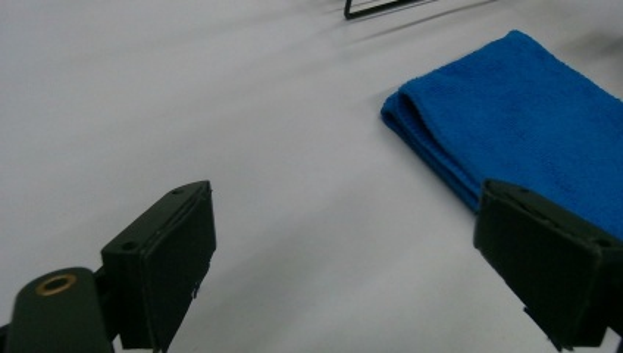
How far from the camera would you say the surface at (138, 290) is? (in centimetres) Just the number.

6.2

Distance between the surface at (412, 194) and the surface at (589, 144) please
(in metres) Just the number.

0.125

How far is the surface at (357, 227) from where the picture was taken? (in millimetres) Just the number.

151

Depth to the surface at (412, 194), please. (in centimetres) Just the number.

16.5

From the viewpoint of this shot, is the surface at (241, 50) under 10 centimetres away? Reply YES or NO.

NO

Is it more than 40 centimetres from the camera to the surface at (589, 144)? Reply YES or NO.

NO

